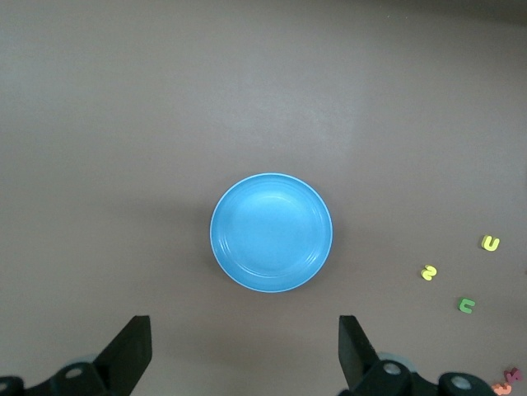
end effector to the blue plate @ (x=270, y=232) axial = 14.6 in
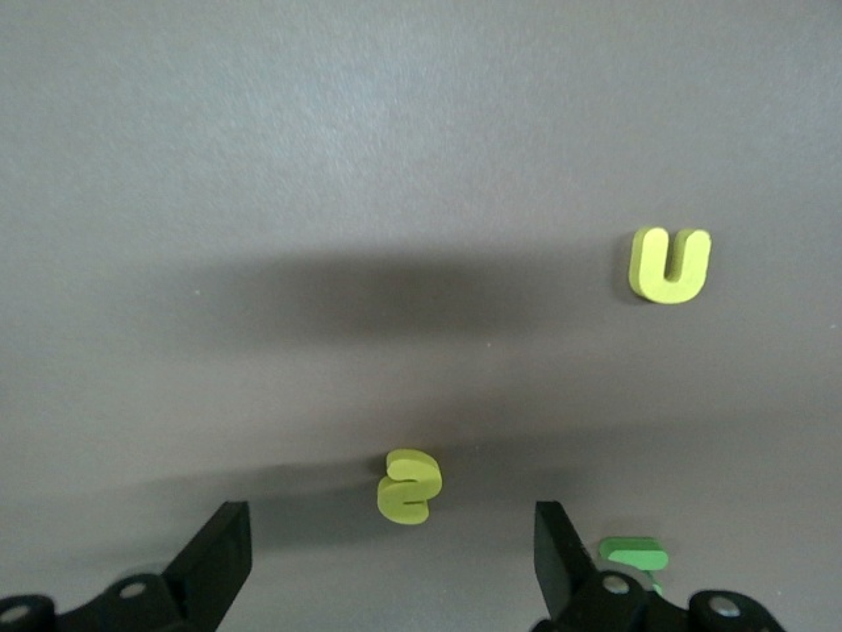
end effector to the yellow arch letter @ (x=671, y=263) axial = 0.5 in
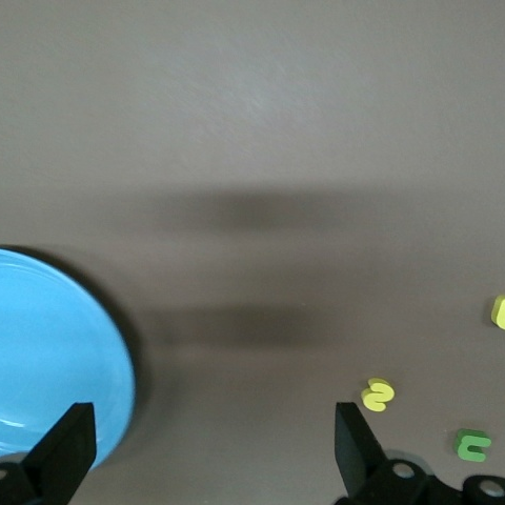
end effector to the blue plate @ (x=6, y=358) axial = 5.8 in
